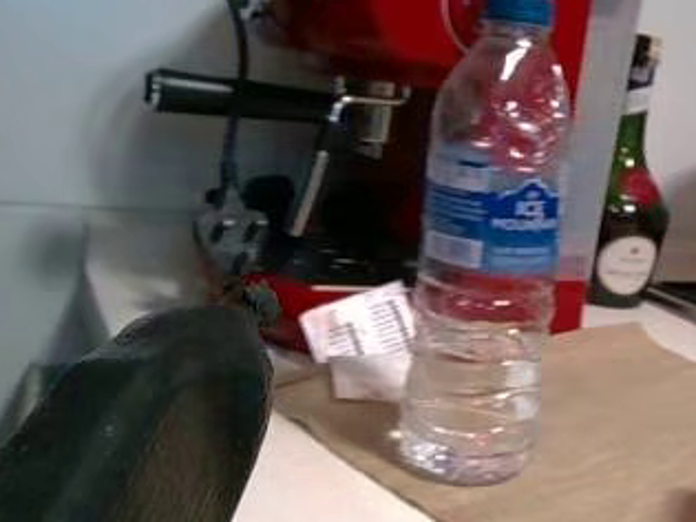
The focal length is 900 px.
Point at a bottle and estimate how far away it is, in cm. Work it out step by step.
Pixel: (482, 299)
Opposite edges: (422, 230), (556, 244)
Size in pixels = √((556 - 422)² + (244 - 230)²) = 135 px
Actual size ≈ 5.8 cm
Distance = focal length × actual size / size in pixels = 900 × 5.8 / 135 = 38.7 cm
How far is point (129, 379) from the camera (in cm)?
7.3
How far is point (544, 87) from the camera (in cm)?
37.9
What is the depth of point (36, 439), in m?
0.067
